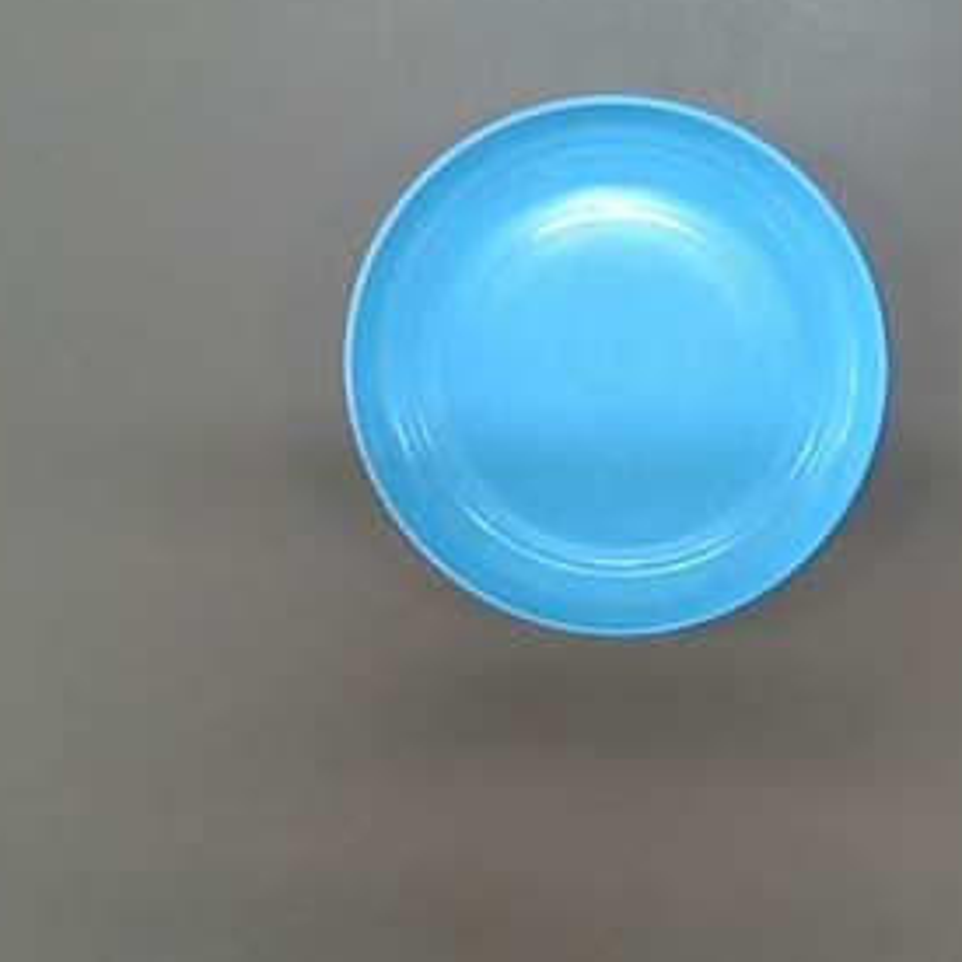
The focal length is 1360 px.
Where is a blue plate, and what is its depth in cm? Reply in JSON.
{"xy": [617, 344], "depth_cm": 50.8}
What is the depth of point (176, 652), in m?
0.551
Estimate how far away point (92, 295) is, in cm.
51.4
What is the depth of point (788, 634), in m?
0.542
